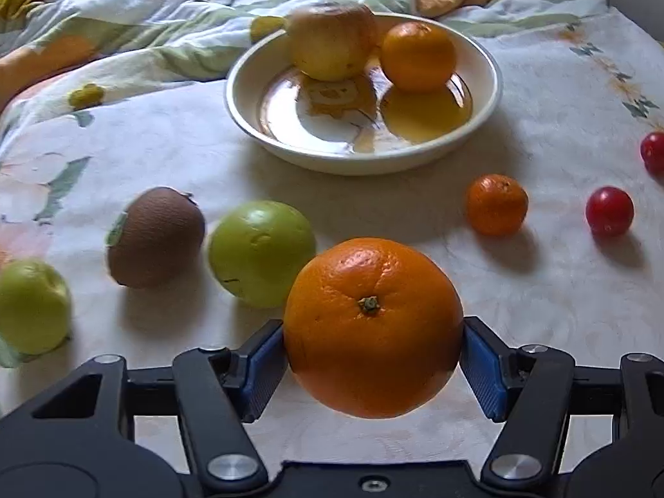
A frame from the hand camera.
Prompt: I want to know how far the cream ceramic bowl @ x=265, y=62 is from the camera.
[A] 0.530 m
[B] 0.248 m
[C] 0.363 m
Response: C

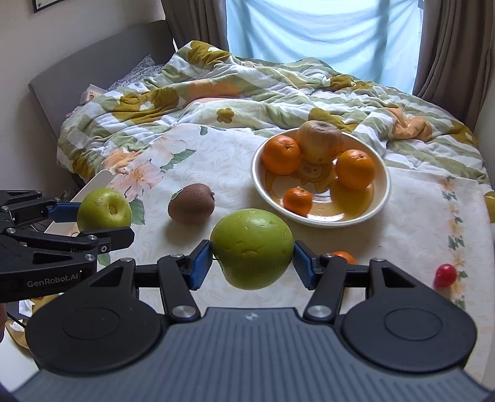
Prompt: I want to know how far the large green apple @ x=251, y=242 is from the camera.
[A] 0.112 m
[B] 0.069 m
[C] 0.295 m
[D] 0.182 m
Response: A

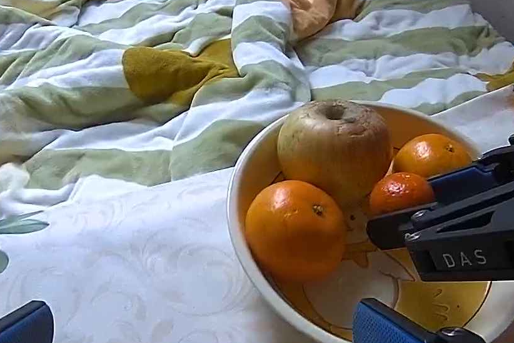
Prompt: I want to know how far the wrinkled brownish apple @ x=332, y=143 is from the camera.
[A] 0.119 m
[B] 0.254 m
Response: B

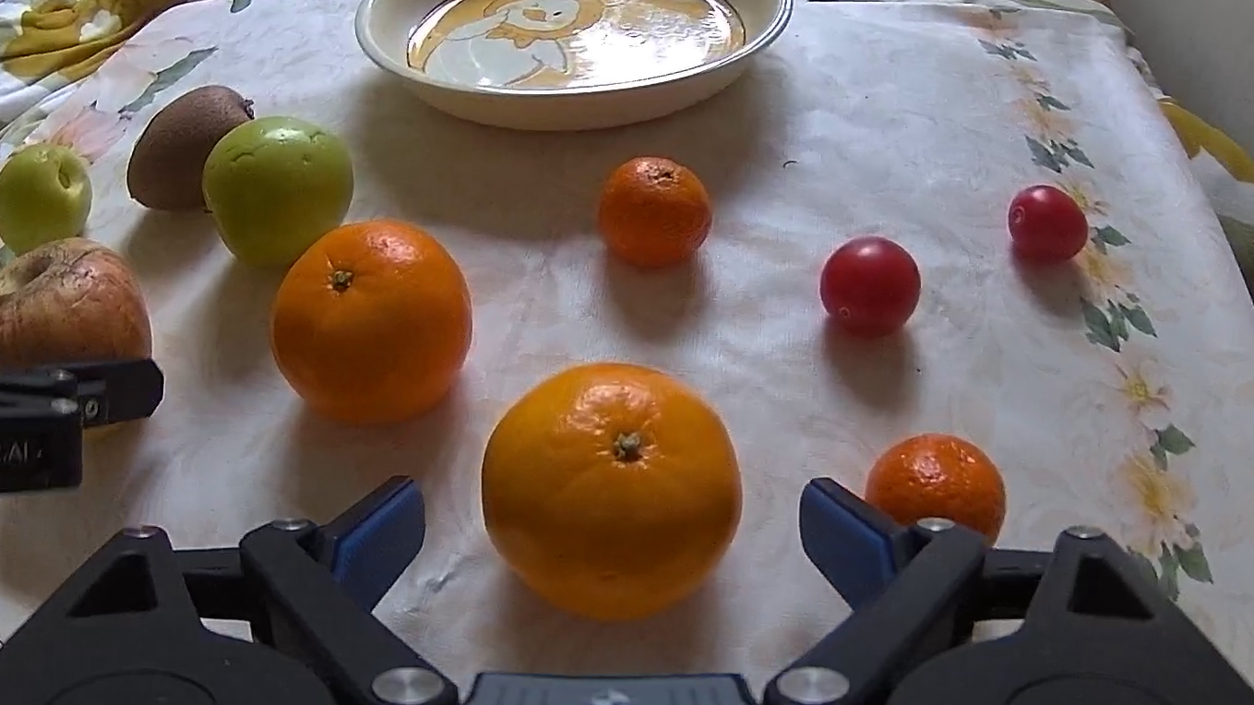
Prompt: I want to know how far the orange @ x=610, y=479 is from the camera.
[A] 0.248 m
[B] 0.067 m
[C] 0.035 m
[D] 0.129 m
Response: D

